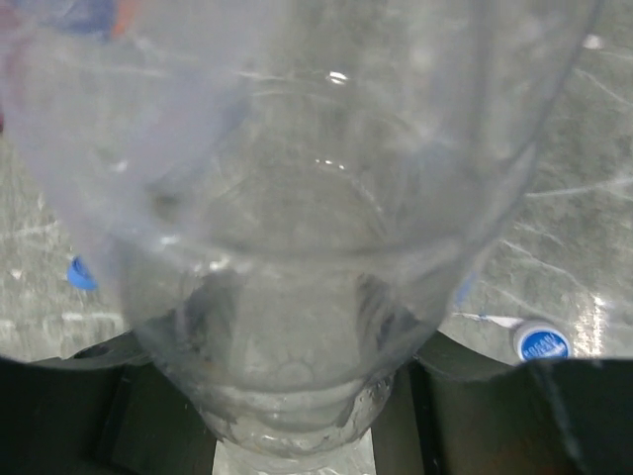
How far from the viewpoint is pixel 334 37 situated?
0.961ft

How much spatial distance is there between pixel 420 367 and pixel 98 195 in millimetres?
419

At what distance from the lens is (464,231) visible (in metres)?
0.266

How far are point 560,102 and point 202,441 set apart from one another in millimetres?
267

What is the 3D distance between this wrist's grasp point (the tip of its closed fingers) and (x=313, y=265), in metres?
0.160

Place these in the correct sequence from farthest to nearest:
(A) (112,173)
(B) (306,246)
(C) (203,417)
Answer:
1. (A) (112,173)
2. (B) (306,246)
3. (C) (203,417)

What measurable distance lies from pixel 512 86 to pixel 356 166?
0.385 feet

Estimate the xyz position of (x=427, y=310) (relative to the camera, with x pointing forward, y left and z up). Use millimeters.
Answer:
(272, -79, -49)

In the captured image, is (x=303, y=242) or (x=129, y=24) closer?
(x=303, y=242)

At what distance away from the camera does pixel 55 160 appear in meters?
0.424

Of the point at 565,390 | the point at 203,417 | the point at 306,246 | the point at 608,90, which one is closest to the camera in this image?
the point at 565,390

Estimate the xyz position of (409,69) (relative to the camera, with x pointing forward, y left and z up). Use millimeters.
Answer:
(273, -67, 121)

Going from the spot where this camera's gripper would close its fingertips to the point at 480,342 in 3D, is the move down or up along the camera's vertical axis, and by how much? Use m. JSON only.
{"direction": "down", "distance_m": 0.051}

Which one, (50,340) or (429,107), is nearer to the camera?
(429,107)

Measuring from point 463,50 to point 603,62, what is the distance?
82mm

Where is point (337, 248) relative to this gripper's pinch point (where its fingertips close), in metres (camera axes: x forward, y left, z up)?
(0.154, -0.023, 0.011)

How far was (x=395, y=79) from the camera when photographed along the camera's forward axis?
278mm

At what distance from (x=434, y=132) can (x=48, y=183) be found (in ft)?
1.325

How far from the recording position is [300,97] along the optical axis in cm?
31.2

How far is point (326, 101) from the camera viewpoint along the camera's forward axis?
30.3cm

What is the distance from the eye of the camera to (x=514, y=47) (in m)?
0.249

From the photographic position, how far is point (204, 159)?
35.6 cm

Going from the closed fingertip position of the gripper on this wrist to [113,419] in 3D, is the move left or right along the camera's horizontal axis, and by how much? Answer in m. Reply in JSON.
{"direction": "left", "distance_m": 0.025}

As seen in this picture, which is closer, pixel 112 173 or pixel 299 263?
pixel 299 263

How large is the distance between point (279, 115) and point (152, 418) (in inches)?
11.23

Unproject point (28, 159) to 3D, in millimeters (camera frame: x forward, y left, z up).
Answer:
(429, 322, 90)

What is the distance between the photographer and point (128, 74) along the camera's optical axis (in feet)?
1.246
